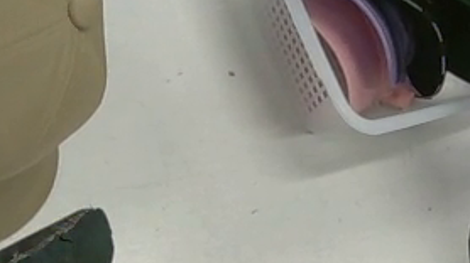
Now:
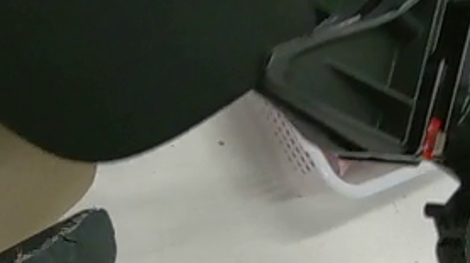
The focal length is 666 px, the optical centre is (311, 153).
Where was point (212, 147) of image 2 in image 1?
[221, 77]
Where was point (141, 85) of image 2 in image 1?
moved
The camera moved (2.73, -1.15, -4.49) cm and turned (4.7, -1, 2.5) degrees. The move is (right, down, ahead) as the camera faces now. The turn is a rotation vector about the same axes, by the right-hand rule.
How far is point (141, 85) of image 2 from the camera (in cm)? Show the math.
Match in image 1: it moved, so can't triangulate
Estimated depth ≈ 24.2 cm
